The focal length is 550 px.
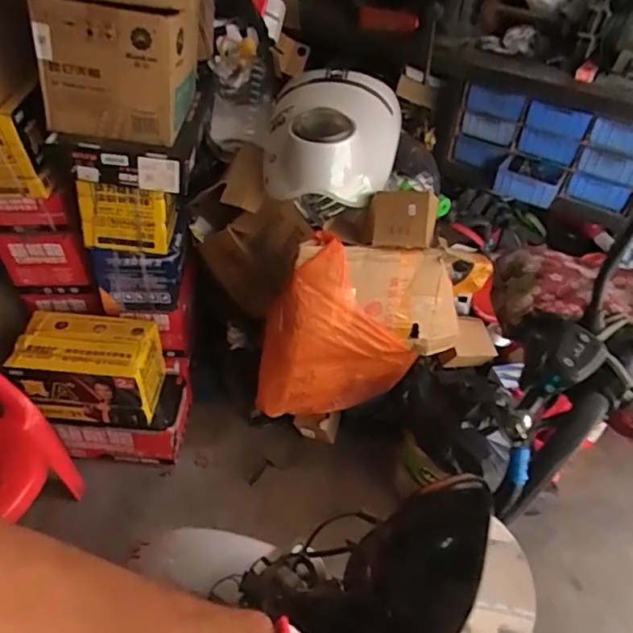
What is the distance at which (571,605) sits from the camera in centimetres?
141.2

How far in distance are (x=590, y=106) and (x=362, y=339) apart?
48.50 inches

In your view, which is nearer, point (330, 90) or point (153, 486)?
point (330, 90)

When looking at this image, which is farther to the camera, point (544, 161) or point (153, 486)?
point (544, 161)

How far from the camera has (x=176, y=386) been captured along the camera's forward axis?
62.94 inches

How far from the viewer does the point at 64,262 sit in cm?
142.6

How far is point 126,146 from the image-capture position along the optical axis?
114.7 centimetres

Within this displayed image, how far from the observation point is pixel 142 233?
4.349ft

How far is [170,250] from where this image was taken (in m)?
1.390

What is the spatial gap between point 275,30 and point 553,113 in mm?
1048

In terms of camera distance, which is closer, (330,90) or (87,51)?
(87,51)

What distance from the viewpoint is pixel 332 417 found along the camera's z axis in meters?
1.630

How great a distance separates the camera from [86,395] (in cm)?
140.1

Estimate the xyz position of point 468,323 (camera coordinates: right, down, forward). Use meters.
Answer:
(0.495, 0.022, 1.798)

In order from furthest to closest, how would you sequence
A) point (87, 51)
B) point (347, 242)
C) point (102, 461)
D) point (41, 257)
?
point (102, 461), point (41, 257), point (347, 242), point (87, 51)

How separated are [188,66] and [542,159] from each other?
1.379 metres

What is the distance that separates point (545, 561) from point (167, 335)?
1.197 m

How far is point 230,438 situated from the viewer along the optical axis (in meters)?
1.711

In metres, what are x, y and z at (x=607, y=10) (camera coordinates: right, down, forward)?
(0.912, -0.957, 1.726)

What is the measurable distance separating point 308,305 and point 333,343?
127 mm

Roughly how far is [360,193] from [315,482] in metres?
0.844

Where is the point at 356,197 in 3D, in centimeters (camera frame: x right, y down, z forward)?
(9.8, -29.3, 136.0)

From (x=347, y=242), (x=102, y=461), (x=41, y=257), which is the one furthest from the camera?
(x=102, y=461)
